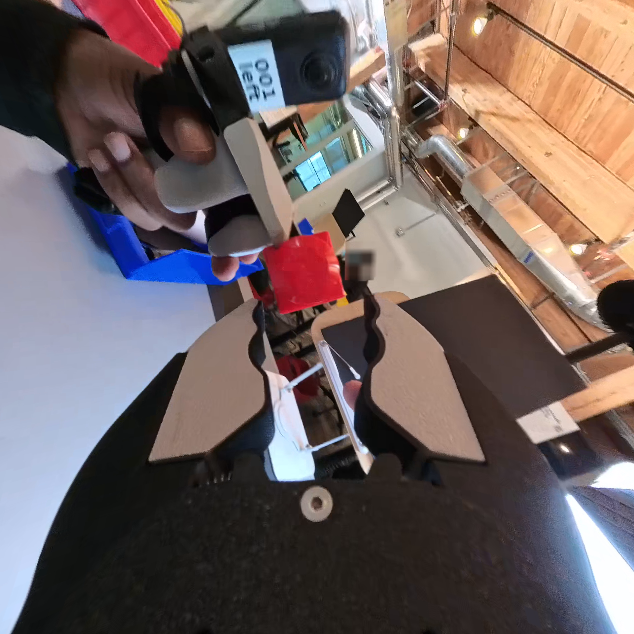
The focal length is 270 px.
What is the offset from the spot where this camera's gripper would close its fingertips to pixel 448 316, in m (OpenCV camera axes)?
(0.284, 0.008, 0.428)

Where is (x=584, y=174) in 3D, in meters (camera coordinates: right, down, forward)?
(2.537, -1.347, 2.521)

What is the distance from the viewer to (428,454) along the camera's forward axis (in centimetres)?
6.1

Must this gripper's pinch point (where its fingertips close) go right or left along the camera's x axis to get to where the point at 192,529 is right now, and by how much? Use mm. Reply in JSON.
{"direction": "left", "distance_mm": 21}

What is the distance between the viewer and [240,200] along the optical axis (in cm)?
17.1

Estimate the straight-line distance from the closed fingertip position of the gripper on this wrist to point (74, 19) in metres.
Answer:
0.206

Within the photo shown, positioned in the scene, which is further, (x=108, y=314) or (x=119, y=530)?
(x=108, y=314)

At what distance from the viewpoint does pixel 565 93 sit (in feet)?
8.191

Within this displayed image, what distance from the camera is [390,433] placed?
2.62 inches

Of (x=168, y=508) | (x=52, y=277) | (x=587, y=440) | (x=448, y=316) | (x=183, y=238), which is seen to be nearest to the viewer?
(x=168, y=508)

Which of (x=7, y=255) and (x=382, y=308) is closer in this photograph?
(x=382, y=308)

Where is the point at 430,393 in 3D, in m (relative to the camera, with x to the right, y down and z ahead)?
(0.032, 0.022, 0.076)

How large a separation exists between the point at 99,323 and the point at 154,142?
26.7 cm

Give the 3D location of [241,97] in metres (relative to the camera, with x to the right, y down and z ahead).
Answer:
(-0.033, -0.095, 0.115)

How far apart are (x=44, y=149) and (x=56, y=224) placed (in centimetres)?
13.2

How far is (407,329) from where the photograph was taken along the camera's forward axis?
10.2 centimetres

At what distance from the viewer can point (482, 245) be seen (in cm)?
432.1

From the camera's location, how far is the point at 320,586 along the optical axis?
40mm

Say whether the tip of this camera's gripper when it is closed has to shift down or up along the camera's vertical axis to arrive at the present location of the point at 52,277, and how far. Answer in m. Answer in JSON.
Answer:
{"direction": "up", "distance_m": 0.033}

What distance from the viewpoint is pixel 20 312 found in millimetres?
245

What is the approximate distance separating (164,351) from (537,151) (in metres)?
3.842

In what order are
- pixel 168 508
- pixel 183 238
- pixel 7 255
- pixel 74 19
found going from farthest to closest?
pixel 183 238 → pixel 7 255 → pixel 74 19 → pixel 168 508

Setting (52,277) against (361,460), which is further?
(361,460)

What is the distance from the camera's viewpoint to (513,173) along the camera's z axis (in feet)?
10.949

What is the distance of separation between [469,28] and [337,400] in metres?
4.753

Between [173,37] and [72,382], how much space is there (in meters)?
0.987

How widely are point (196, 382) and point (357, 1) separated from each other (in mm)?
5501
